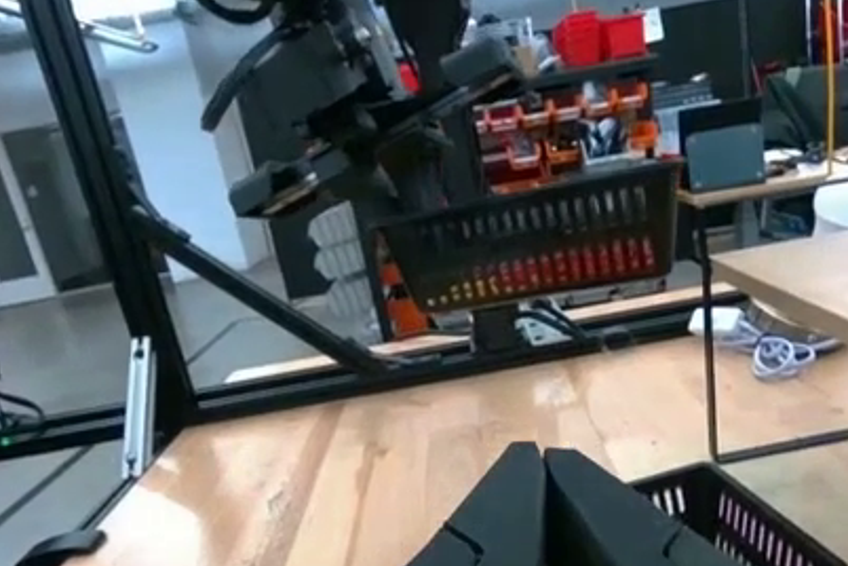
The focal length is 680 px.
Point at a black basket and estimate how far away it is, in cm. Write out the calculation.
Pixel: (568, 235)
Edge pixels: (402, 273), (676, 213)
Apparent span = sqrt((676 - 402)**2 + (273 - 213)**2) = 280 px
Real span ~ 13.5 cm
Distance from the camera = focal length * real span / apparent span = 680 * 13.5 / 280 = 32.8 cm
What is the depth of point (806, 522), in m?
0.401
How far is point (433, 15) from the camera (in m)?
0.627
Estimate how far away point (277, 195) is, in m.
0.411
